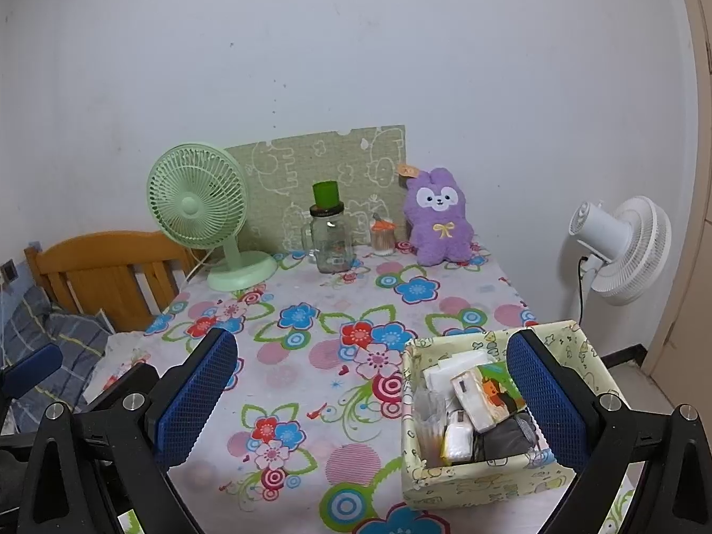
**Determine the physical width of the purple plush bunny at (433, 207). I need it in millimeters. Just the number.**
122

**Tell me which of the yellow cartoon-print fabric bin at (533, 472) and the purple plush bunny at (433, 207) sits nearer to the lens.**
yellow cartoon-print fabric bin

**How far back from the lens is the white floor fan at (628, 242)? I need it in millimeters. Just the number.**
610

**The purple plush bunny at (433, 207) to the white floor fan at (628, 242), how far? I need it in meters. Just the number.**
0.500

